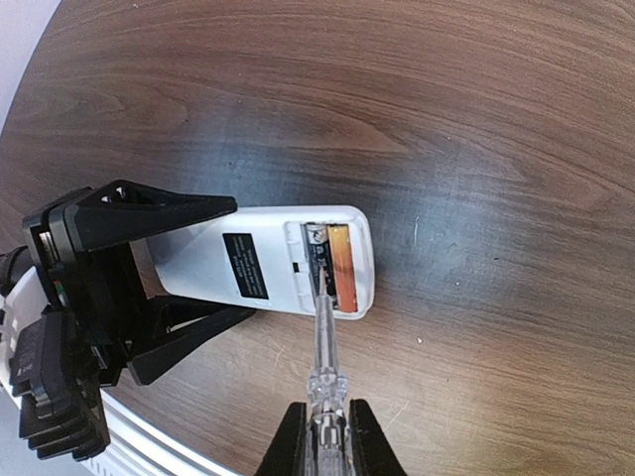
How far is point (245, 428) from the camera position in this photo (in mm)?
220

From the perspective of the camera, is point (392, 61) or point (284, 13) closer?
point (392, 61)

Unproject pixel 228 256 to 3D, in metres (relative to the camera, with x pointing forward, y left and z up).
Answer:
(0.162, 0.046, -0.010)

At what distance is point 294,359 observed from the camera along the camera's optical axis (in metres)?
0.216

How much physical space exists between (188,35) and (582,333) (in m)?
0.409

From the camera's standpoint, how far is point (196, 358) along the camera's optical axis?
23.3 centimetres

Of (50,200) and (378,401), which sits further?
(50,200)

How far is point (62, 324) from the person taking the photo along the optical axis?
0.092 metres

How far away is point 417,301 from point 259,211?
0.369 feet

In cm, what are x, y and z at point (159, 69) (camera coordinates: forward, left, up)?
(27.0, 15.6, 15.9)

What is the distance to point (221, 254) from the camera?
0.534ft

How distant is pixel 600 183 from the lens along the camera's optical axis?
0.575 feet

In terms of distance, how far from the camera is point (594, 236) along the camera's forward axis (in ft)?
0.572

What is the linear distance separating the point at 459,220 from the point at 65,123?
0.422 meters

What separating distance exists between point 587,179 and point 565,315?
0.093m

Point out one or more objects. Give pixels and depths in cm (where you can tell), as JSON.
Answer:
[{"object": "remote control", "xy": [258, 263], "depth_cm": 15.8}, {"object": "clear-handled screwdriver", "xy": [322, 337]}, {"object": "batteries", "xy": [332, 263], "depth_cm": 14.9}]

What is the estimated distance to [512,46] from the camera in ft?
0.645
